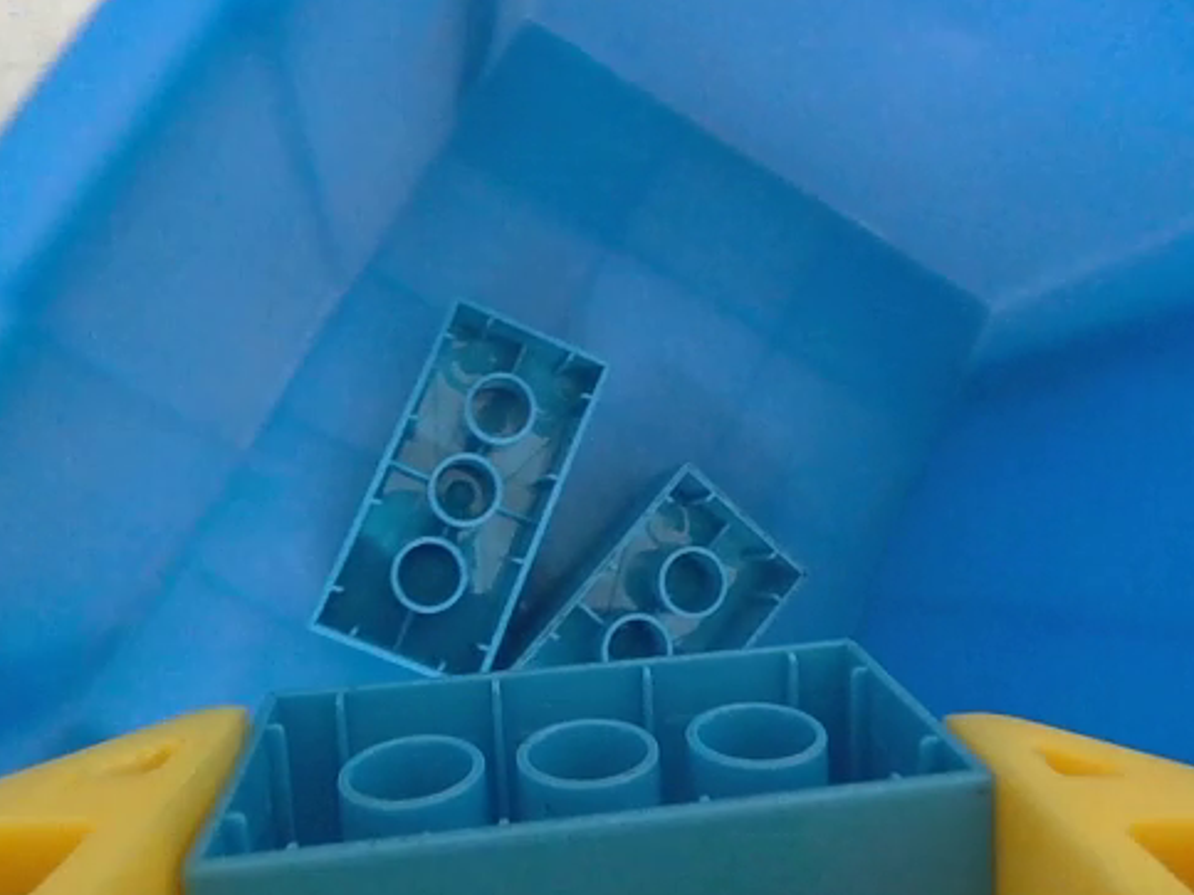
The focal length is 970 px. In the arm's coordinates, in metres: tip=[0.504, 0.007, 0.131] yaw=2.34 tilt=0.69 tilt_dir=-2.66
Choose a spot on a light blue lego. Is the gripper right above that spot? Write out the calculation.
Light blue lego: pixel (431, 569)
Spot straight below the gripper: (604, 768)
Offset right in the picture ≈ -0.012 m
Offset up in the picture ≈ 0.021 m
Picture right, in the arm's axes = (cos(yaw), sin(yaw)) = (cos(2.34), sin(2.34)) = (-0.696, 0.718)
Picture up, in the arm's axes = (-sin(yaw), cos(yaw)) = (-0.718, -0.696)
Move = offset right × picture right + offset up × picture up = -0.012 × (-0.696, 0.718) + 0.021 × (-0.718, -0.696) = (-0.007, -0.023) m
Goal = tip + move = (0.504, 0.007) + (-0.007, -0.023) = (0.497, -0.016) m
Distance to move = √((-0.007)² + (-0.023)²) = 0.024 m
Lined up (within 0.02 m)? 0.024 ≥ 0.02, so no
